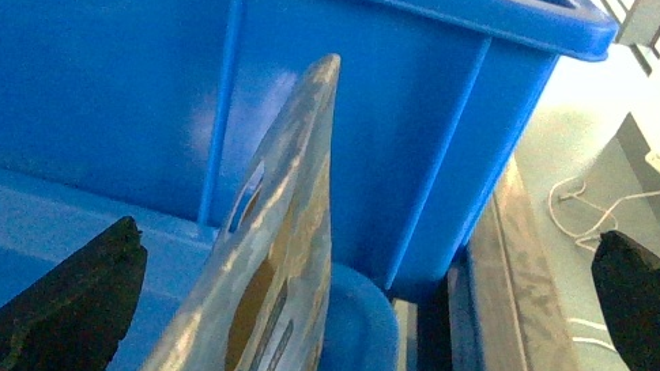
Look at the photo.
(1) Am I to the right of the large blue bin @ 448,30, meaning I should slide left? (Y/N)
Solution: N
(2) How far does the hand have to reach forward to get level with the large blue bin @ 448,30?
Solution: 5.0 inches
